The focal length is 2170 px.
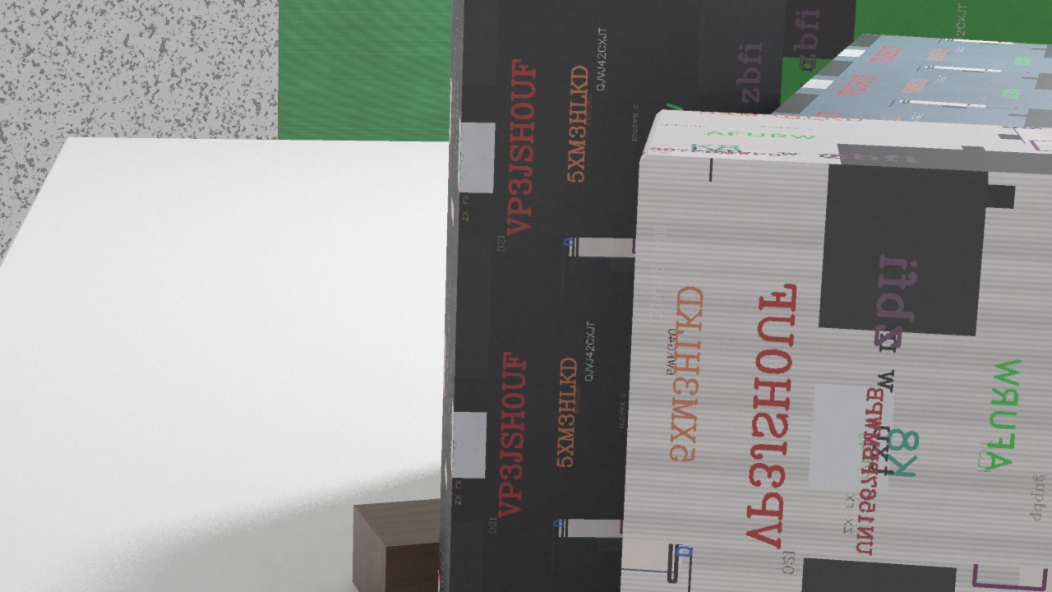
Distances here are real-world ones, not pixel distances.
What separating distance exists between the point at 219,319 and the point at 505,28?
1.459 feet

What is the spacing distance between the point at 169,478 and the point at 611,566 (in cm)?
23.2

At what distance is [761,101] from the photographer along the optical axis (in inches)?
18.20

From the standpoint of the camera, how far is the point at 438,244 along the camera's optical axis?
1.037 m

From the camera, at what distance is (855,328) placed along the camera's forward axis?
0.858 feet

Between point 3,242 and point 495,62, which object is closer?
point 495,62

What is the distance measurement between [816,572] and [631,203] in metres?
0.204

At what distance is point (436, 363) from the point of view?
82.2 cm

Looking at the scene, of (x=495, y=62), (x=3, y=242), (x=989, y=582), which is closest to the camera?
(x=989, y=582)

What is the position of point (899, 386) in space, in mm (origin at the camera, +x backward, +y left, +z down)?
(-263, -45, 11)

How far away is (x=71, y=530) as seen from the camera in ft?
2.054

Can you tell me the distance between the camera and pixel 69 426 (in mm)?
727

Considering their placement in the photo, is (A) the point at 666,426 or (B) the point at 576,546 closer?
(A) the point at 666,426

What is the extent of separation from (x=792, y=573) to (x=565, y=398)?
0.207 metres

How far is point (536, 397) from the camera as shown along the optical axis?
474mm

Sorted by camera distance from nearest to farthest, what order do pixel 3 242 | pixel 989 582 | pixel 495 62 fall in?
pixel 989 582 < pixel 495 62 < pixel 3 242

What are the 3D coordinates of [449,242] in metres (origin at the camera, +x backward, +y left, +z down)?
(-0.522, 0.018, -0.013)

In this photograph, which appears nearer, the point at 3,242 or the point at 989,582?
the point at 989,582

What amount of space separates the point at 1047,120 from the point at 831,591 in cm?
19.8

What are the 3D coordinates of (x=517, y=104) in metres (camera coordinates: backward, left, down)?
(-0.459, 0.002, -0.040)

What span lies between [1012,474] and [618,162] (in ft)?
0.688

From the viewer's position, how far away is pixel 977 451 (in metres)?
0.263

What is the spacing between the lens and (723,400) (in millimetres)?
265
